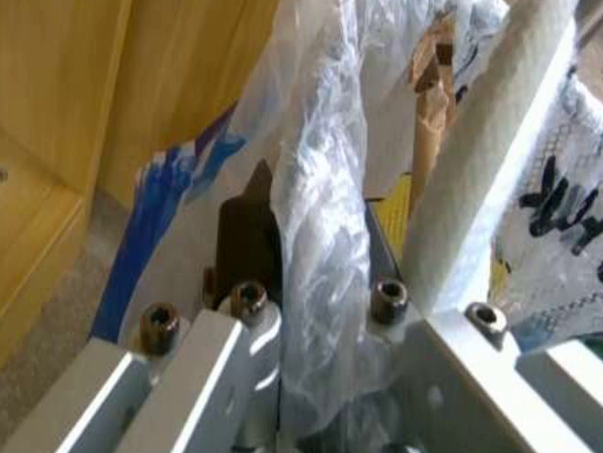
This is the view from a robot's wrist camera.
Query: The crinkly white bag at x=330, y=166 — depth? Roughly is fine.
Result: Maybe 4 in.
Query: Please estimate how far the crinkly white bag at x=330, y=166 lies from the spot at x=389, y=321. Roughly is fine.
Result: roughly 1 in
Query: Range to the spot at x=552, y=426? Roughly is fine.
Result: It's roughly 3 in from the lens.
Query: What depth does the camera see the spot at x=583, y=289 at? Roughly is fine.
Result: That's 10 in.
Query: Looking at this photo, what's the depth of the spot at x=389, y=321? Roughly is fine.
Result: Looks like 4 in.
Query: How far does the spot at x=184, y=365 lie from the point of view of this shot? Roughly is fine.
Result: About 3 in from the camera.
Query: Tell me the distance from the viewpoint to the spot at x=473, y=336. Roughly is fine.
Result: 3 in, roughly.
